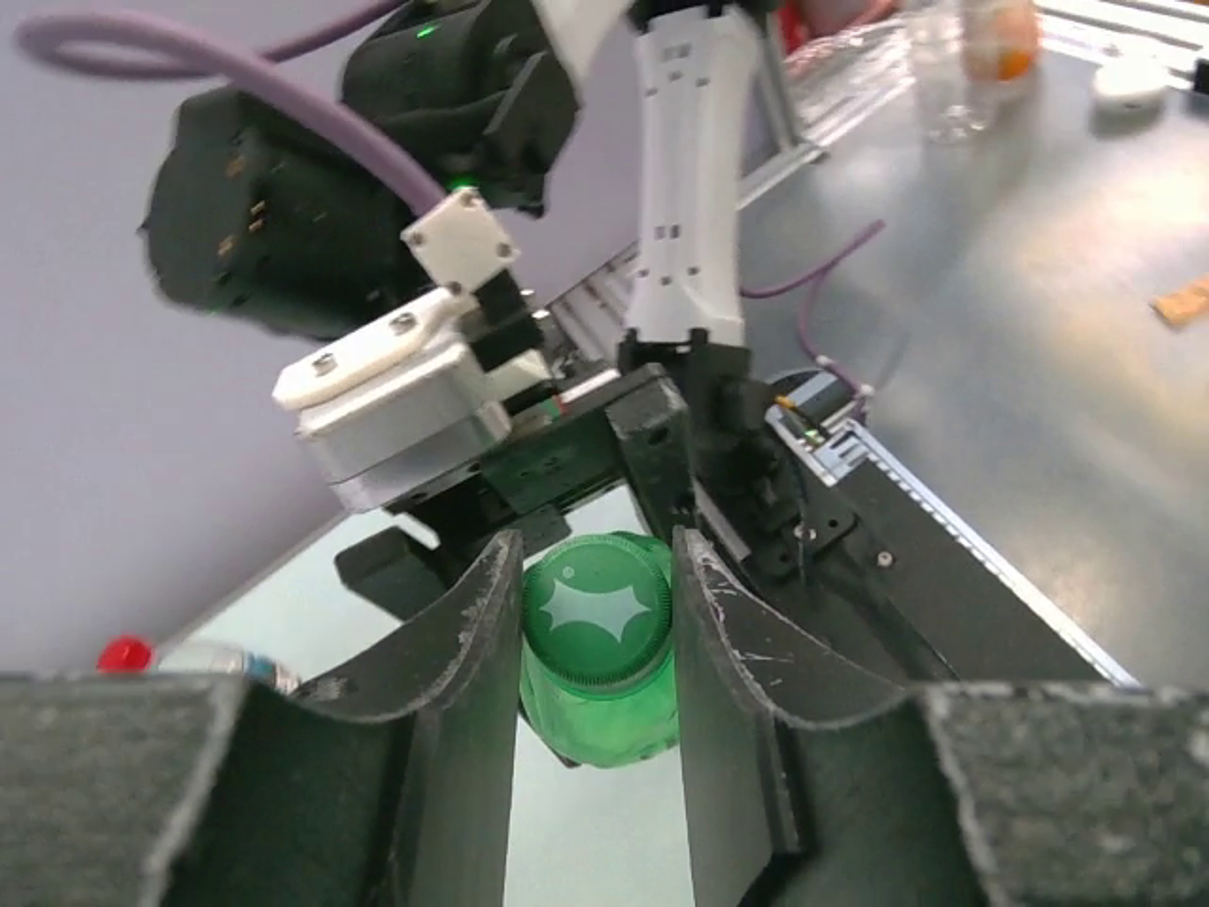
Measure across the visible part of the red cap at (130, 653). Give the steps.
Real size: about 3.3 cm
Edges: (101, 653), (152, 653)
Size in pixels = 152 - 101 = 51 px
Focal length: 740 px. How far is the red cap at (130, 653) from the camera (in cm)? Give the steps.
Distance = focal length * real size / size in pixels = 740 * 3.3 / 51 = 47.9 cm
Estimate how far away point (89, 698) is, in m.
0.035
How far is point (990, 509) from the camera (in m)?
0.465
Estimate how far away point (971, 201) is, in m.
0.607
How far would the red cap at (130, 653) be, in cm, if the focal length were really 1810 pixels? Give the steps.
Distance = focal length * real size / size in pixels = 1810 * 3.3 / 51 = 117.1 cm
